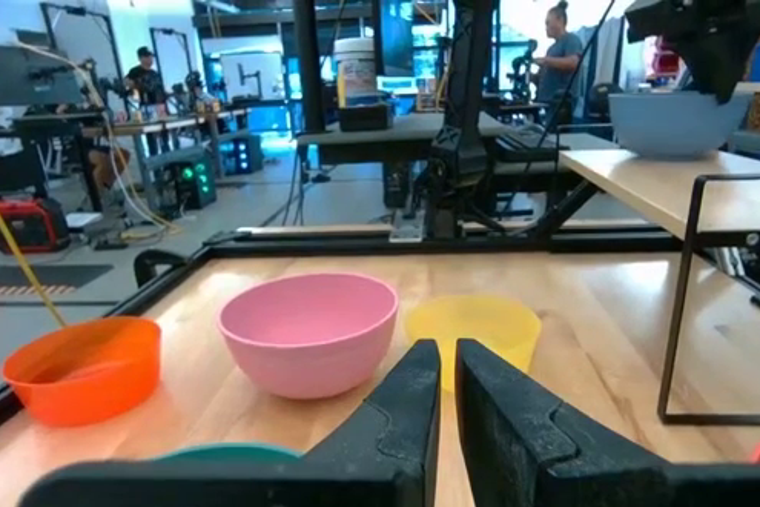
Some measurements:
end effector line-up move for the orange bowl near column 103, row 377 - 242 millimeters left, 143 millimeters down
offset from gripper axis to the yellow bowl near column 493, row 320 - 75 millimeters right, 141 millimeters down
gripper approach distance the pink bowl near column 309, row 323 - 337 millimeters
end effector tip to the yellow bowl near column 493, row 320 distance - 374 millimeters
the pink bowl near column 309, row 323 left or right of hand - left
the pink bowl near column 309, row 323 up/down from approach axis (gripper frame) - 144 millimeters down
